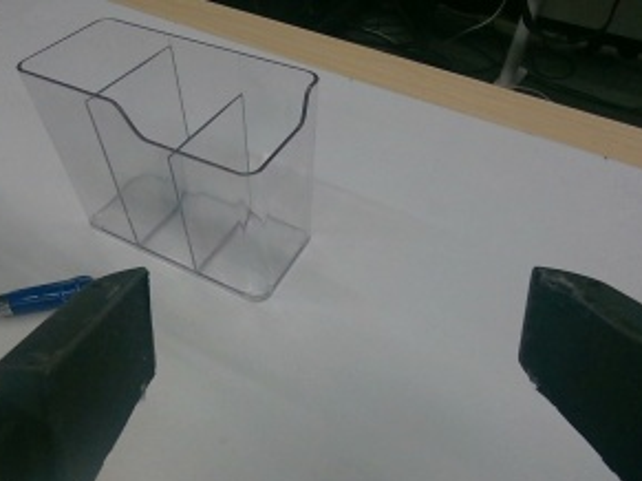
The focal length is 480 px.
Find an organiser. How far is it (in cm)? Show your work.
Pixel: (177, 115)
Edges: (42, 122), (309, 192)
Size in pixels = √((309 - 42)² + (192 - 122)²) = 276 px
Real size ≈ 13.6 cm
Depth = focal length · real size / size in pixels = 480 · 13.6 / 276 = 23.7 cm
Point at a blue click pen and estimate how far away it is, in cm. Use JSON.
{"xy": [38, 298], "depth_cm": 24.5}
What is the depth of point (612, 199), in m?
0.30
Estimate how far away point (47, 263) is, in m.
0.27
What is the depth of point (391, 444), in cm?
20.6
